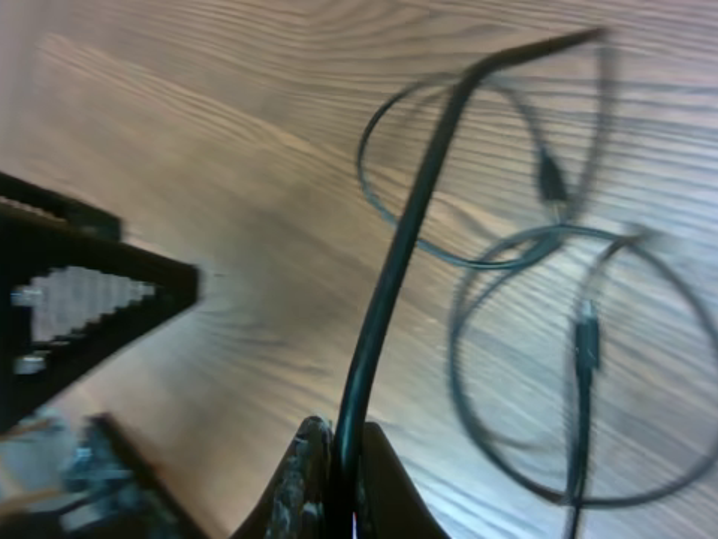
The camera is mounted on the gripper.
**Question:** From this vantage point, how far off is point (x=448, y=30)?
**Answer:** 350 millimetres

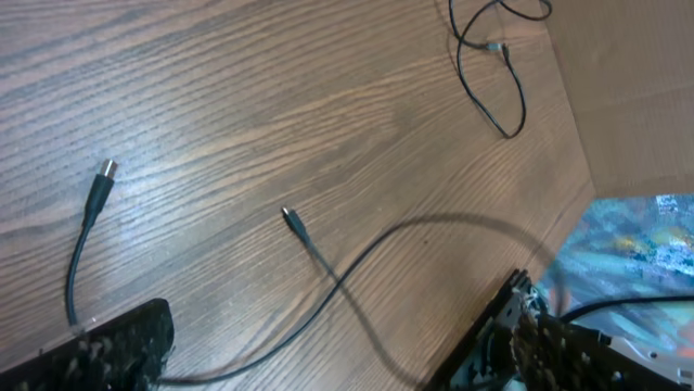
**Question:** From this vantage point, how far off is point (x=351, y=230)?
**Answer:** 392 millimetres

